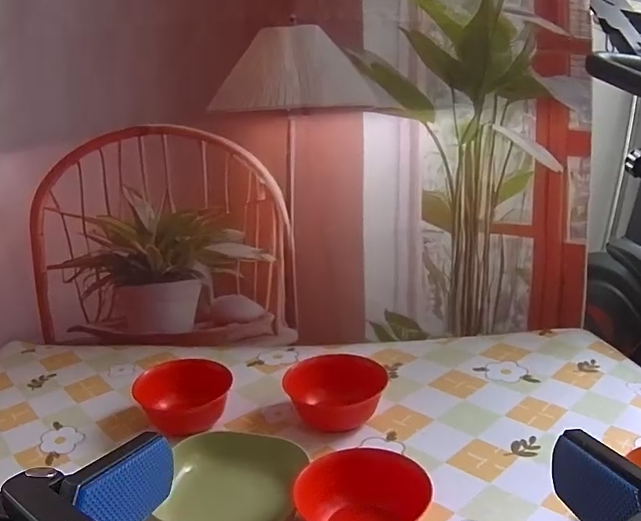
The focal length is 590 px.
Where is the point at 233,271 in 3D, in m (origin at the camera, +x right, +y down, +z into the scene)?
(-0.137, 0.017, 0.922)

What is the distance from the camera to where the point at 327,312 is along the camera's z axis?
962mm

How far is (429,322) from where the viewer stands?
978 millimetres

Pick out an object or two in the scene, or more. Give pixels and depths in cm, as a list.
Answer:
- green square plate [230, 483]: 54.6 cm
- red plastic bowl [362, 499]: 51.5 cm

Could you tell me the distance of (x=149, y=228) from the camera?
0.873m

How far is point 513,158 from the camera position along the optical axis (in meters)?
0.902

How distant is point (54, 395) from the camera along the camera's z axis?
72.0cm

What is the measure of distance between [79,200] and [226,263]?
0.824 feet

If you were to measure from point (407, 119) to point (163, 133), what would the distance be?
1.191 ft

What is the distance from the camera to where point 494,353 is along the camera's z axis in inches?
30.53

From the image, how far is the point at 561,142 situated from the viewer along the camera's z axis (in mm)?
899

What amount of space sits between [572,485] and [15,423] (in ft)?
2.347

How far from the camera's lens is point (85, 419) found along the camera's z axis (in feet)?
2.186

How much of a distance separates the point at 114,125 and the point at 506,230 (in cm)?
63.4

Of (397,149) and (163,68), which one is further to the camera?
(397,149)

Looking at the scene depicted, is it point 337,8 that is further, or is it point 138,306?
point 138,306

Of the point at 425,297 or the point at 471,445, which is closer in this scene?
the point at 471,445

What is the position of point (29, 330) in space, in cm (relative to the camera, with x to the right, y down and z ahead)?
(-49.4, 11.0, 90.3)
